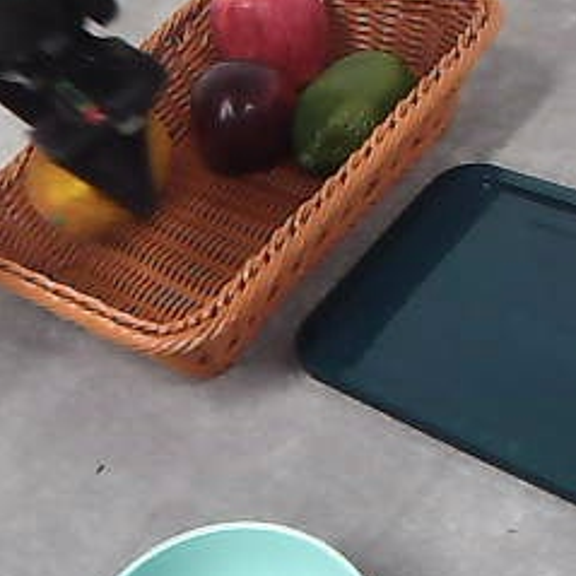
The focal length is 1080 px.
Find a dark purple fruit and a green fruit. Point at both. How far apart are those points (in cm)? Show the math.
Dark purple fruit: pixel (239, 114), depth ~ 58.9 cm
Green fruit: pixel (353, 104), depth ~ 56.7 cm
Offset across the image ~ 5.8 cm
Depth offset = 58.9 - 56.7 = 2.2 cm
Distance = sqrt(offset across the image**2 + depth offset**2) = sqrt(5.8**2 + 2.2**2) = 6.2 cm
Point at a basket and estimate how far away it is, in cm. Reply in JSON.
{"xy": [196, 249], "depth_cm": 60.1}
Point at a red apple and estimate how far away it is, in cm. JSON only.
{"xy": [268, 18], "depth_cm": 61.3}
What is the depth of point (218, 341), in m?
0.512
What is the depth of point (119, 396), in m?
0.558
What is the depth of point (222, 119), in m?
0.592
